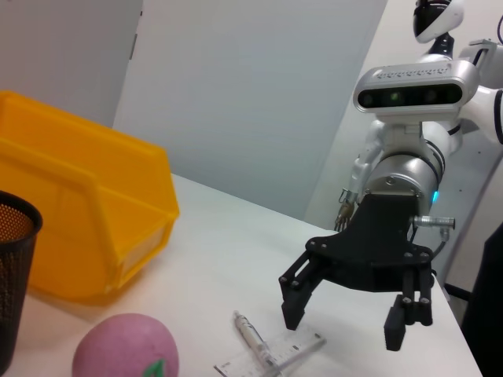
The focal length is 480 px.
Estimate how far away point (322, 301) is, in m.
0.557
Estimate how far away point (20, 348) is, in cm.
34.1
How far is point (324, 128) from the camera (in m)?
0.883
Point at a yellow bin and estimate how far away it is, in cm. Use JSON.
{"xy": [79, 213], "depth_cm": 37.0}
